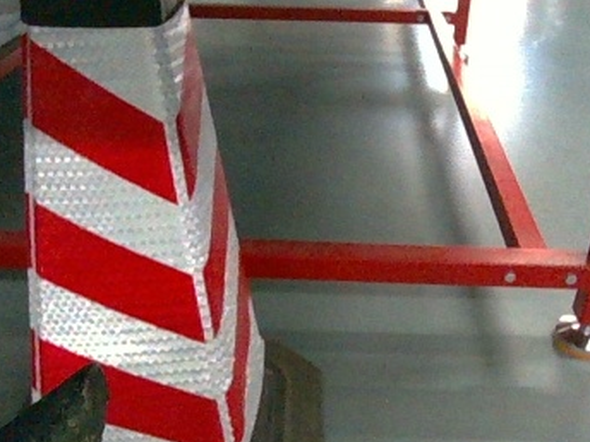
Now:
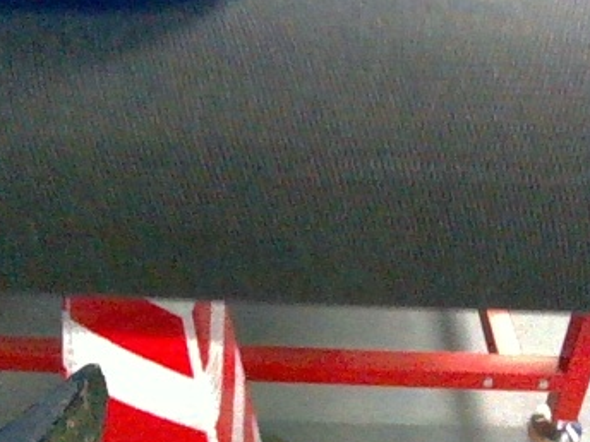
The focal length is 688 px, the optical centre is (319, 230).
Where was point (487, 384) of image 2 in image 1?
[509, 280]
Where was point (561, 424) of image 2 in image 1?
[589, 328]
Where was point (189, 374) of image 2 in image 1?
[176, 210]
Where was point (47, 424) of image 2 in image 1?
on the gripper
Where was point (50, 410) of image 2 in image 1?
on the gripper
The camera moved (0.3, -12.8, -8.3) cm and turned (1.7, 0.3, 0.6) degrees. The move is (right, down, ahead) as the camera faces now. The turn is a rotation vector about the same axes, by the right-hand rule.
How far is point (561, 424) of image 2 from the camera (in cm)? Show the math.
Same point in image 1: (589, 328)
Lens distortion: small
With the camera's turn undone = (589, 328) rotated by (-1.7, -0.3, -0.6) degrees = (587, 346)
Parallax in y = 346 - 424 = -78 px
Pixels from centre = 346 - 230 = 116 px
Depth = (focal length · move down - pixels from centre · move ahead) / parallax = (688 · (-12.8) - 116 · (-8.3)) / (-78) = (-8806.4 - (-962.8)) / (-78) = -7843.6 / (-78) = 100.6 cm
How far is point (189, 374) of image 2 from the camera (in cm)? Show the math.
Same point in image 1: (176, 210)
Lens distortion: small
With the camera's turn undone = (176, 210) rotated by (-1.7, -0.3, -0.6) degrees = (172, 232)
Parallax in y = 232 - 374 = -142 px
Pixels from centre = 232 - 230 = 2 px
Depth = (focal length · move down - pixels from centre · move ahead) / parallax = (688 · (-12.8) - 2 · (-8.3)) / (-142) = (-8806.4 - (-16.6)) / (-142) = -8789.8 / (-142) = 61.9 cm
